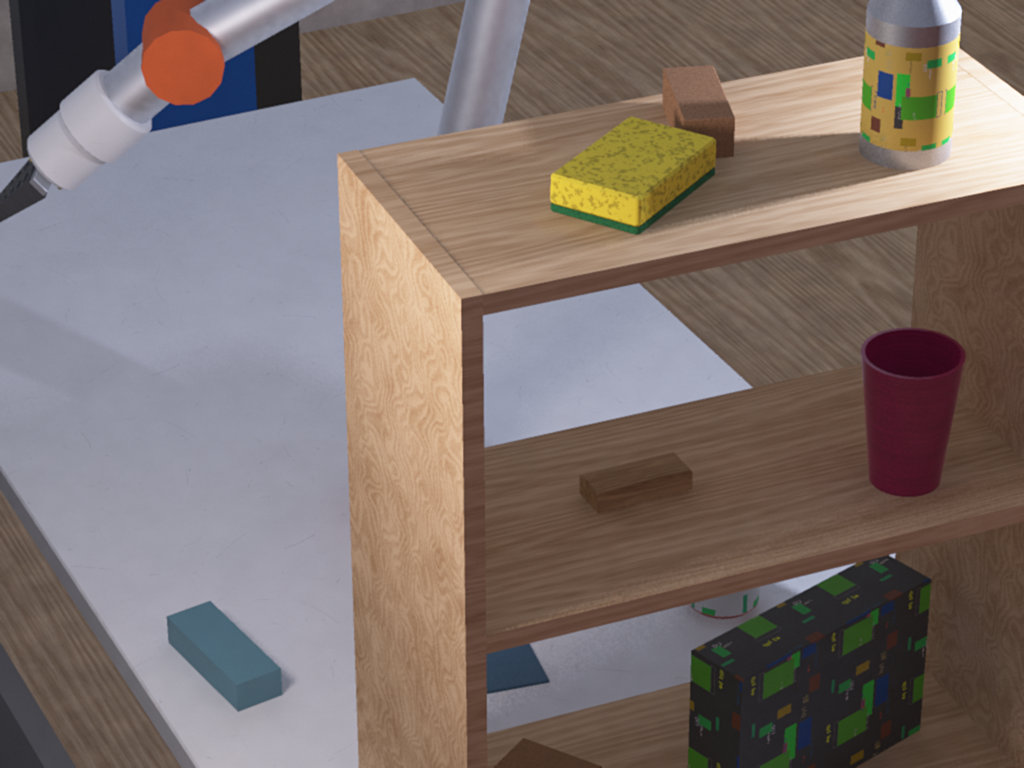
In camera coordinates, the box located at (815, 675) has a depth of 2.54 m.
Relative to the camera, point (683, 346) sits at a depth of 3.27 m.
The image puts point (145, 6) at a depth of 4.82 m.
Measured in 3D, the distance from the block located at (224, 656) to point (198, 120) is 2.30 m.
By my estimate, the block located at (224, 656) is 2.75 m from the camera.
